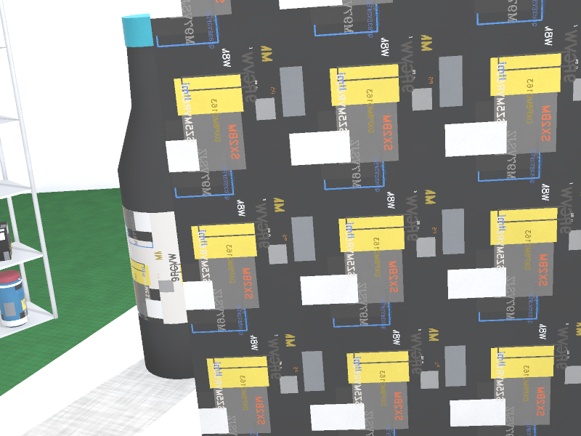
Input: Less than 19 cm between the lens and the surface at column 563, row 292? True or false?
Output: false
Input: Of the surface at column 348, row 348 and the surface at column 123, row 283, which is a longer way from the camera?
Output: the surface at column 123, row 283
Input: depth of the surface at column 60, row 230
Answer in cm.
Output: 322.1 cm
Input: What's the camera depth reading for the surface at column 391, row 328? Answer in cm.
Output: 37.2 cm
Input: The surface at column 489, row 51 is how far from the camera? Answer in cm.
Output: 33.2 cm
